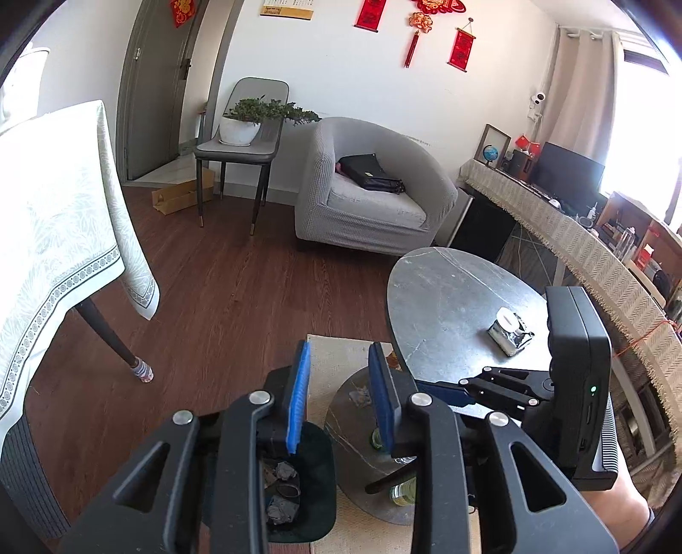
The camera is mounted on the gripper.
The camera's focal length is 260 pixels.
Of the spot at 382,272 and the spot at 435,341, which is a longer way from the camera? spot at 382,272
Which is farther away in this picture, the spot at 313,356 or the spot at 230,387? spot at 313,356
What's the front-to-back distance from the spot at 189,356 to the spot at 239,273, relative to the camera, in cm? 36.2
what is distance between the spot at 435,341 and the spot at 189,356
(in cm) 73.5
Looking at this photo, what's the depth of the spot at 537,384, in cm? 14.1
I need the actual distance from the spot at 239,273 to the spot at 230,387, not the on-screen one. (in cm) 53.3
what's the real distance the spot at 537,384 to the spot at 313,356
(in cm) 76.2
